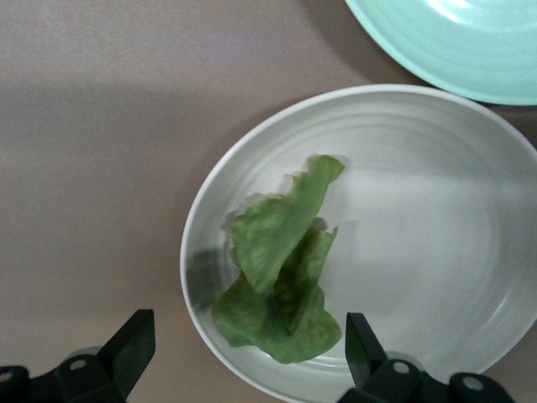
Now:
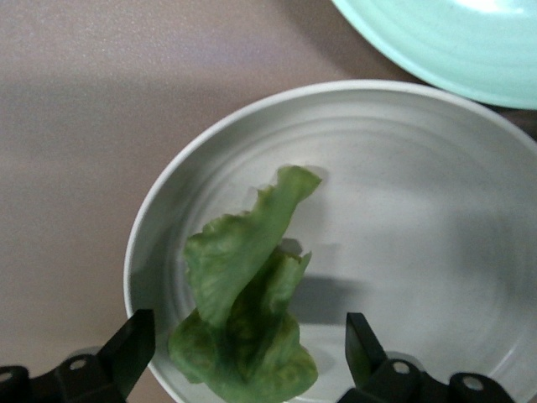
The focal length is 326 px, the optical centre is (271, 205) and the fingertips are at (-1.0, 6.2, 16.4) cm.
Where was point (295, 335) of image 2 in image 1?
[321, 301]
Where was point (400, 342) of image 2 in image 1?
[409, 304]
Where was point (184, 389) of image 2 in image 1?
[227, 351]
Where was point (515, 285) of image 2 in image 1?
[504, 252]
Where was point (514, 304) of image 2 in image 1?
[503, 267]
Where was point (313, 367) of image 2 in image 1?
[337, 327]
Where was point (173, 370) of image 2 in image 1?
[217, 335]
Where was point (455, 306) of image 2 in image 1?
[454, 270]
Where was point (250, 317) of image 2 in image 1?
[289, 282]
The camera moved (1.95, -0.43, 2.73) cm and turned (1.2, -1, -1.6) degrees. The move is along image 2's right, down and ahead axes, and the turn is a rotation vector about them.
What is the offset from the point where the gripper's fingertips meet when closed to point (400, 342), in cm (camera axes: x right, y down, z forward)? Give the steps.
Match in image 1: (409, 304)
Lens distortion: small
With the camera's turn undone = (409, 304) rotated by (-1.2, 1, 1.6) degrees = (414, 316)
Shift in y = 316 − 342 = -26 px
Pixels from centre = 316 − 205 = 111 px
Depth = (focal length × move down − pixels from centre × move ahead) / shift = (326 × (-0.43) − 111 × 2.73) / (-26) = (-140.18 − 303.03) / (-26) = -443.21 / (-26) = 17.0 cm
Right of the camera = (x − centre x) × depth / focal length = (400 − 271) × 17.0 / 326 = 6.7 cm
Down from the camera = (y − centre y) × depth / focal length = (342 − 205) × 17.0 / 326 = 7.1 cm
Offset = (right, down, depth) − fingertips = (6.7, 7.1, 17.0) − (-1.0, 6.2, 16.4) = (7.7, 0.9, 0.6) cm
Between the fingers? no
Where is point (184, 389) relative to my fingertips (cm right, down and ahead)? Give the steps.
Match in image 1: (227, 351)
Lens distortion: small
With the camera's turn undone = (227, 351) rotated by (-1.2, 1, 1.6) degrees = (228, 358)
Shift in x = 228 − 184 = 44 px
Pixels from centre = 228 − 271 = -43 px
Depth = (focal length × move right − pixels from centre × move ahead) / shift = (326 × 1.95 − (-43) × 2.73) / 44 = (635.7 − (-117.39)) / 44 = 753.09 / 44 = 17.1 cm
Right of the camera ≈ -4.6 cm
Down from the camera ≈ 9.8 cm
Offset = (right, down, depth) − fingertips = (-4.6, 9.8, 17.1) − (-1.0, 6.2, 16.4) = (-3.6, 3.6, 0.7) cm
Between the fingers? no
